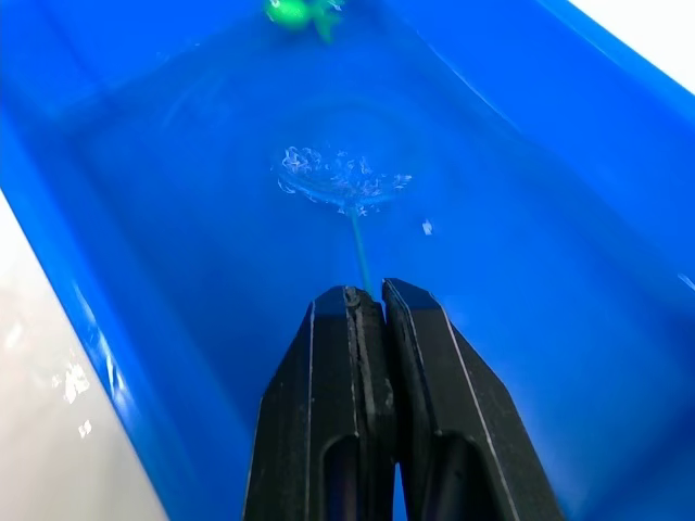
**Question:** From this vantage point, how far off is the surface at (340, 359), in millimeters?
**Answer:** Looks like 63 millimeters.

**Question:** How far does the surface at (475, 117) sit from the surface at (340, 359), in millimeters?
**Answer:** The distance is about 165 millimeters.

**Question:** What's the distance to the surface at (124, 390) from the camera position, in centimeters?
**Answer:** 9.0 centimeters.

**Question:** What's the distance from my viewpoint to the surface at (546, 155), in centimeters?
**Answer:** That's 18.6 centimeters.

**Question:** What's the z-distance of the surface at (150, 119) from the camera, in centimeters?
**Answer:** It's 18.5 centimeters away.

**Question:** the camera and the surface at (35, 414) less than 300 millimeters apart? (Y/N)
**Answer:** Y

